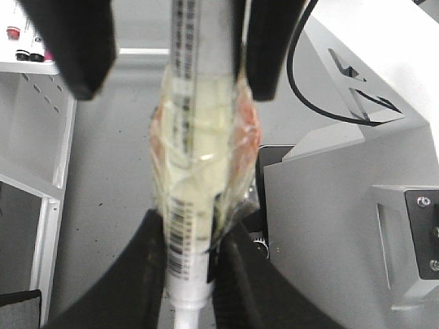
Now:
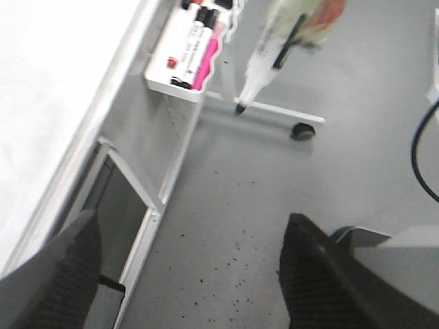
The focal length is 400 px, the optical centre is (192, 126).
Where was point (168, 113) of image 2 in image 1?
[36, 90]
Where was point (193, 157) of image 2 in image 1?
[92, 121]
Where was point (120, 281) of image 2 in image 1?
[32, 284]
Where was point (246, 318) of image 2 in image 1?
hidden
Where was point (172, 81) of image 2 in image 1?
[19, 56]
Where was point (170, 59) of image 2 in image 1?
[10, 29]
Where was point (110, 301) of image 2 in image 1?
[22, 314]
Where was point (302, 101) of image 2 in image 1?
hidden
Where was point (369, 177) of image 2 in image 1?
hidden
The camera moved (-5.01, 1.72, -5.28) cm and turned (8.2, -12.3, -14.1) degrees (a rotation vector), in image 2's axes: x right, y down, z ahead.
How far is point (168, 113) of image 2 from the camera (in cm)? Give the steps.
In image 1: (36, 90)
Lens distortion: small
Corrected for the turn = (36, 90) rotated by (-8.2, 12.3, 14.1) degrees = (134, 123)
Disparity in x = 134 - 168 = -34 px
Pixels from centre = 134 - 192 = -58 px
Depth = (focal length × move right - pixels from centre × move ahead) / disparity = (400 × (-5.01) - (-58) × (-5.28)) / (-34) = (-2004 - 306.24) / (-34) = -2310.24 / (-34) = 67.9 cm
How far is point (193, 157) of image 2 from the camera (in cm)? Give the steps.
In image 1: (92, 121)
Lens distortion: small
Corrected for the turn = (92, 121) rotated by (-8.2, 12.3, 14.1) degrees = (176, 164)
Disparity in x = 176 - 193 = -17 px
Pixels from centre = 176 - 192 = -16 px
Depth = (focal length × move right - pixels from centre × move ahead) / disparity = (400 × (-5.01) - (-16) × (-5.28)) / (-17) = (-2004 - 84.48) / (-17) = -2088.48 / (-17) = 122.9 cm
